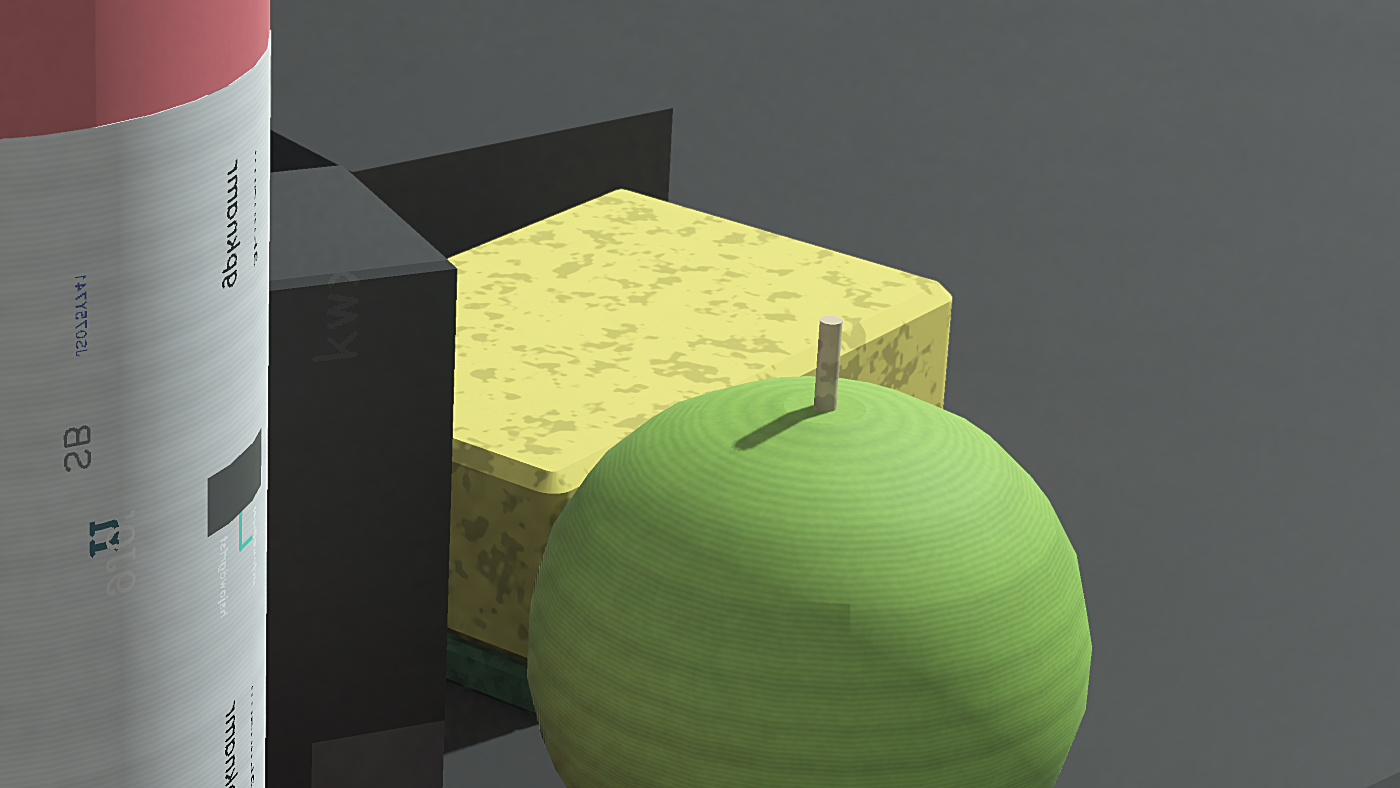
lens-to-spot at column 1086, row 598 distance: 49.8 centimetres.
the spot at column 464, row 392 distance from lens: 46.8 centimetres.
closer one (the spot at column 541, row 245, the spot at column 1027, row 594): The spot at column 1027, row 594.
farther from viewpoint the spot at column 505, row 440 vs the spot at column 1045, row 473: The spot at column 1045, row 473.
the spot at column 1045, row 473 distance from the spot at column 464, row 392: 10.4 centimetres.
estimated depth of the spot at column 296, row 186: 41.8 centimetres.
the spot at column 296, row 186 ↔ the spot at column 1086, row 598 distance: 13.5 centimetres.
